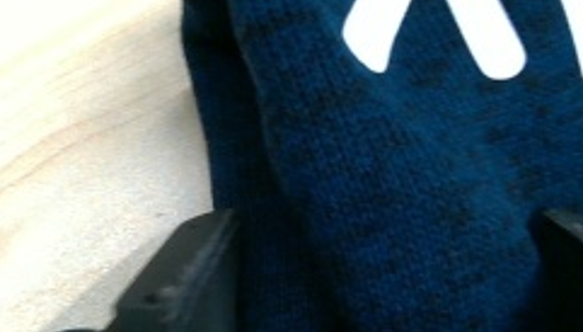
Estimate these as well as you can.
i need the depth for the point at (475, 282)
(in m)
0.078m.
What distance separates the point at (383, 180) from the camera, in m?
0.080m.
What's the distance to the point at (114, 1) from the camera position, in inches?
5.5in.
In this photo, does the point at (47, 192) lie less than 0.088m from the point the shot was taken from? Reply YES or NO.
NO.
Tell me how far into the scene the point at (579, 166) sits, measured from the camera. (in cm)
9.5cm.
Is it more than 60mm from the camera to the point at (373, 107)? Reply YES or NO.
YES.
